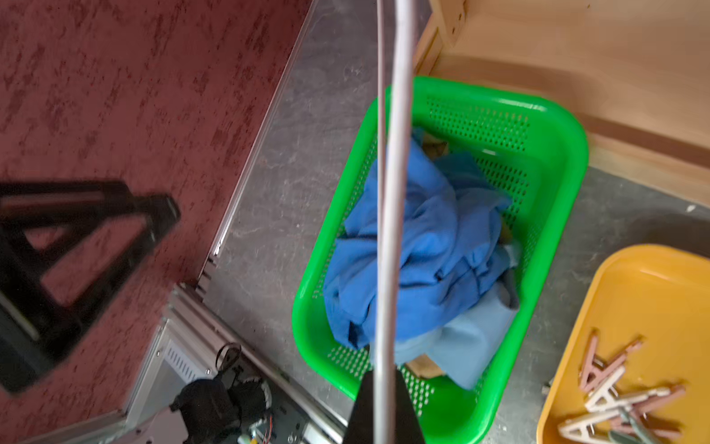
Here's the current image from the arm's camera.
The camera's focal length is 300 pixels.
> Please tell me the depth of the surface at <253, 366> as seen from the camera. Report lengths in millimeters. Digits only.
550
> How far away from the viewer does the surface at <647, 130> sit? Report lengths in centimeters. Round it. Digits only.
33
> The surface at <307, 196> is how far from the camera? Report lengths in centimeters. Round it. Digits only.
56
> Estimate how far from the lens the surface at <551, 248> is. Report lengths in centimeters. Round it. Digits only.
28
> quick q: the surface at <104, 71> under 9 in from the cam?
Nope
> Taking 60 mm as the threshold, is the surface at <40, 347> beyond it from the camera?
Yep
